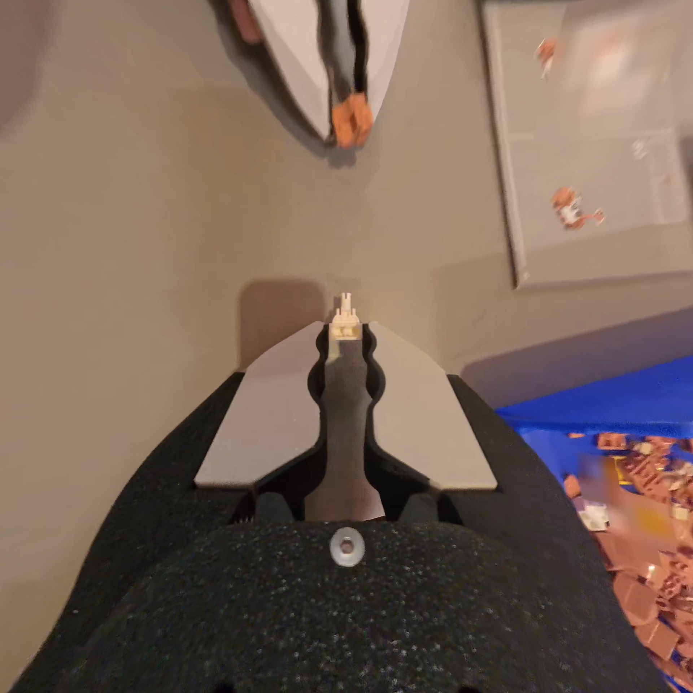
Operator: Work out whether the spot at pixel 403,638 or the spot at pixel 653,373 is the more distant one.
Robot: spot at pixel 653,373
Operator: I want the one farther from the camera, the spot at pixel 8,539 or the spot at pixel 249,69.
Robot: spot at pixel 249,69
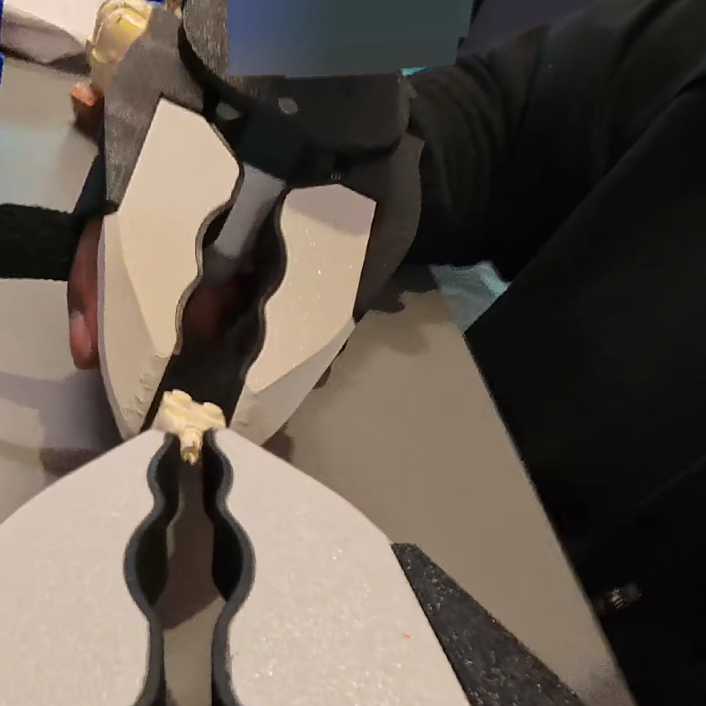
Operator: Work out whether the spot at pixel 114,116 or the spot at pixel 510,60 is the more distant one.
Robot: spot at pixel 510,60
Operator: I want the one farther from the camera, the spot at pixel 262,107 or the spot at pixel 488,416.
Robot: spot at pixel 488,416
